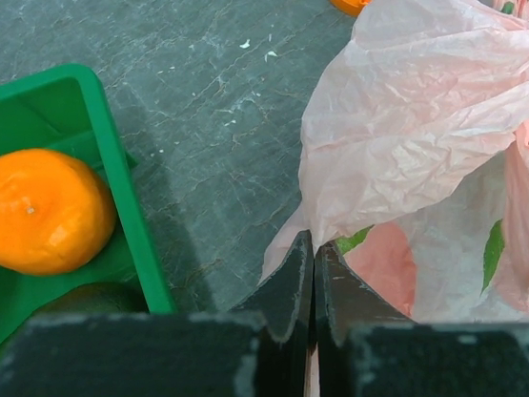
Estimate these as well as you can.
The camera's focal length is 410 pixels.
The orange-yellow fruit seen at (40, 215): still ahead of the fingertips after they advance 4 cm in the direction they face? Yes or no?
Yes.
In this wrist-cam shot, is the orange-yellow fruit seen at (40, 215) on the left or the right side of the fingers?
Left.
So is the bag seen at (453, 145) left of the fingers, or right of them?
Right.
